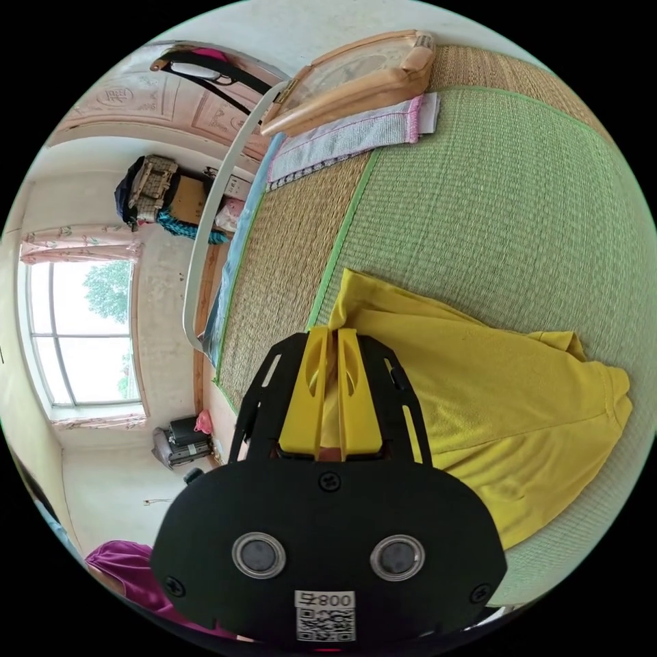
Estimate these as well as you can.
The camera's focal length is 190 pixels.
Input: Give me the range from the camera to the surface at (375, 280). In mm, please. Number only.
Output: 207
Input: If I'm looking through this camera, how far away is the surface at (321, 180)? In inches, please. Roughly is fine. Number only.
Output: 11
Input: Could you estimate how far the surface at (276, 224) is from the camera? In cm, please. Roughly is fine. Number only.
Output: 36
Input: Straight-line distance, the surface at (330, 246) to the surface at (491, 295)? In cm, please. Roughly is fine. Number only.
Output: 22
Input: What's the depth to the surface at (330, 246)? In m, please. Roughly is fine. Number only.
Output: 0.27
